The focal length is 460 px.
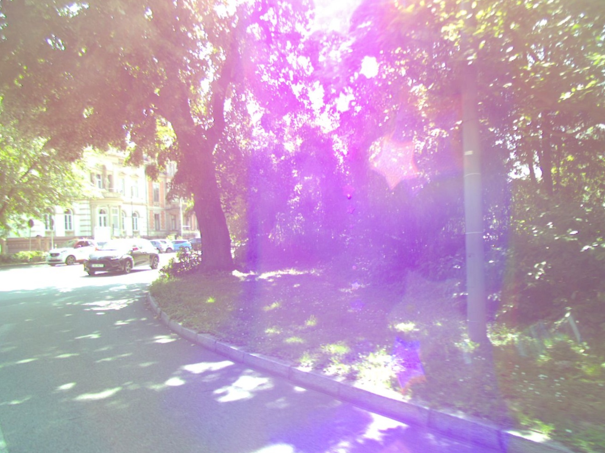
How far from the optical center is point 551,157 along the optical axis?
11.7 m

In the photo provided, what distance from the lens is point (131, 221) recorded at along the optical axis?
211ft

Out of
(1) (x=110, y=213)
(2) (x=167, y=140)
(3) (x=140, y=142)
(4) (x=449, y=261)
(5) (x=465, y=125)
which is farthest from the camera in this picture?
(1) (x=110, y=213)

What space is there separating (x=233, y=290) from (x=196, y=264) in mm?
4543

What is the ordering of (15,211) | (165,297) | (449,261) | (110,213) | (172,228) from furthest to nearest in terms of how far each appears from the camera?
(172,228)
(110,213)
(15,211)
(165,297)
(449,261)

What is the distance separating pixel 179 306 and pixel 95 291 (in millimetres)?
6426

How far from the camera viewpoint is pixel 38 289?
1603 centimetres

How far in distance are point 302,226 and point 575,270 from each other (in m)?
9.30

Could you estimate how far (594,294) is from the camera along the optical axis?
552 centimetres

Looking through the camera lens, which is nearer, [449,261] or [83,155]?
[449,261]

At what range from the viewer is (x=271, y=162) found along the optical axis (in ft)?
61.2

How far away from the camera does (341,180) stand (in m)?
13.9

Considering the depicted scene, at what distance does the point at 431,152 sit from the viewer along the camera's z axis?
9050 mm

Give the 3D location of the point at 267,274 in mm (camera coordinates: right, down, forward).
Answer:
(-1053, 1460, 14598)

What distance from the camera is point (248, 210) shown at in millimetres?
20194

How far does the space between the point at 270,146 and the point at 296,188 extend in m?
6.87

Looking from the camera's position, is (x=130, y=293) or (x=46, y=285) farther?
(x=46, y=285)

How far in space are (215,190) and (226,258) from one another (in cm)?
227

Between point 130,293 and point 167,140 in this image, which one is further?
point 167,140

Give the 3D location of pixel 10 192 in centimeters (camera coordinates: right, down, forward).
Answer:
(-1951, -218, 3318)

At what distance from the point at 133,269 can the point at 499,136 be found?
16.8m

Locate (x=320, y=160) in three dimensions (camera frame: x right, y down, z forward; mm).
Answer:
(542, -1828, 13260)

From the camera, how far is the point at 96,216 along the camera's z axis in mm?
56749
